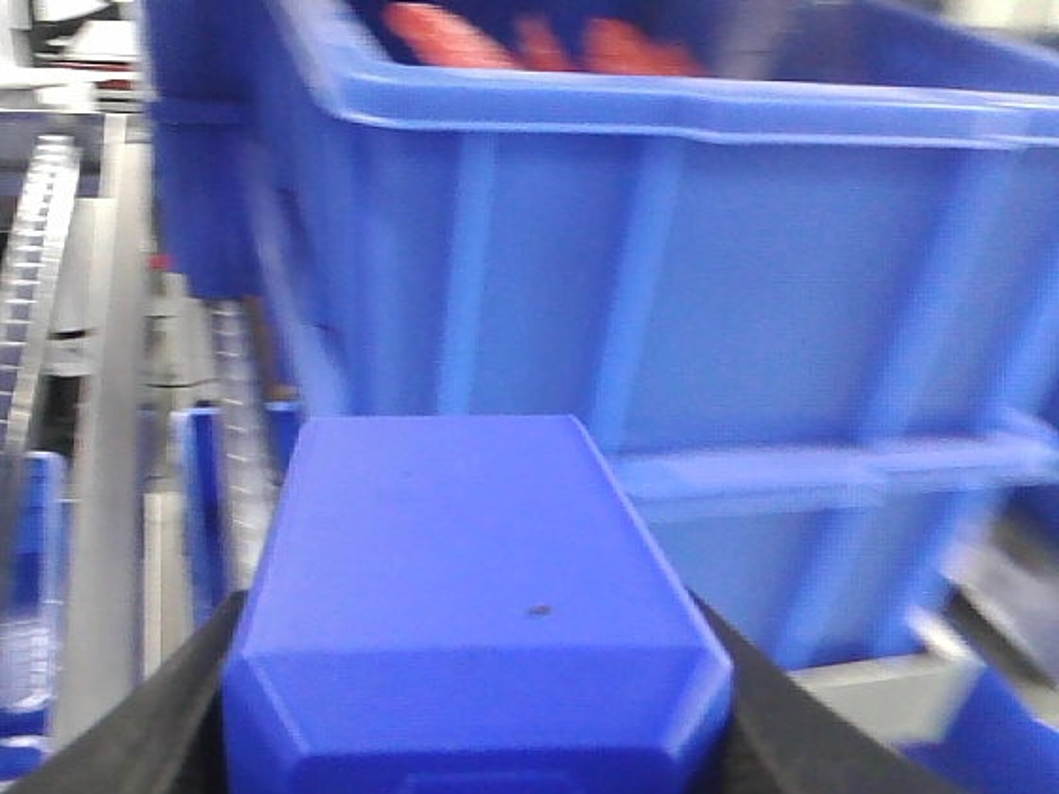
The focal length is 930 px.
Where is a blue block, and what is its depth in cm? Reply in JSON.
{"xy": [477, 679], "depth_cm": 8.1}
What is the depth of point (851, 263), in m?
0.371
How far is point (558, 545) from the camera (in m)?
0.103
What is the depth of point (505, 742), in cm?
7.7
